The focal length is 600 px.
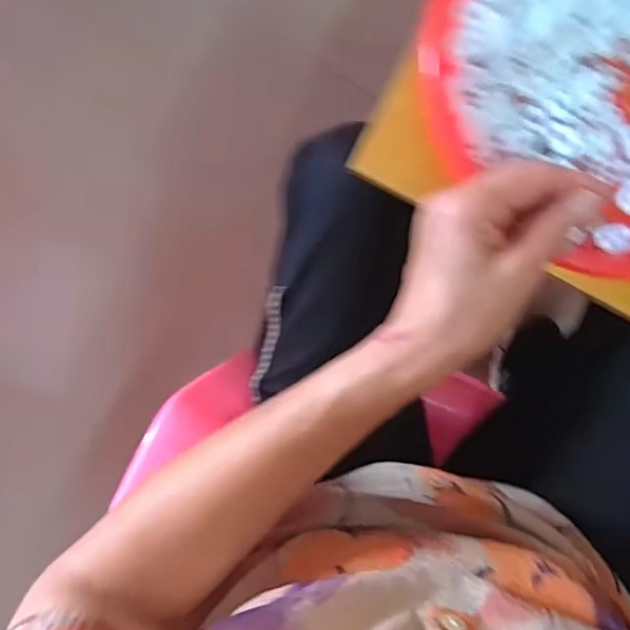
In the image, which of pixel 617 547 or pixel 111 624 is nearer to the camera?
pixel 111 624

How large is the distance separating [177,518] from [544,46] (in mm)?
332

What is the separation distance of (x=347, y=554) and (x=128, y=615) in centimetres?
11.6

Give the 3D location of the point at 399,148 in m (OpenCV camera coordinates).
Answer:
(0.051, -0.099, 0.354)

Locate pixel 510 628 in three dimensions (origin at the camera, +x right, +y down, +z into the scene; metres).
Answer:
(0.095, 0.151, 0.286)

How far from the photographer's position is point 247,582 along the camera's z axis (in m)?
0.341

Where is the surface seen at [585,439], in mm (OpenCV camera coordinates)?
(229, 105, 493)

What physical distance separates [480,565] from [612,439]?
21.5 cm

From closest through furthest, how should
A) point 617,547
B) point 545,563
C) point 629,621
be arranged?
1. point 545,563
2. point 629,621
3. point 617,547

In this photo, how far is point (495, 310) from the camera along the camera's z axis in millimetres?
285

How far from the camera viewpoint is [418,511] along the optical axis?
385mm

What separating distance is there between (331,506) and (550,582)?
13.5 cm

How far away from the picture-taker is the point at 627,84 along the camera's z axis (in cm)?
35.6

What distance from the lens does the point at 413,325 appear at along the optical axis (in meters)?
0.297

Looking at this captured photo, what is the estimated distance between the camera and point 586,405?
1.614ft

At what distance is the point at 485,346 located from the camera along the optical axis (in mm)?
292

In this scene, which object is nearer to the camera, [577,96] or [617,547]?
[577,96]

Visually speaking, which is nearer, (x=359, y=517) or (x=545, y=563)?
(x=545, y=563)

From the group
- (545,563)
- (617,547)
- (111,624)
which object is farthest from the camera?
(617,547)

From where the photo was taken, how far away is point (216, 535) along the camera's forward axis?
31.1 cm

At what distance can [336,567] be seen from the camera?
0.336 meters

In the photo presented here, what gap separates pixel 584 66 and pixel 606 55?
0.050 ft

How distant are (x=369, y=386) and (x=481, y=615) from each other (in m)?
0.126
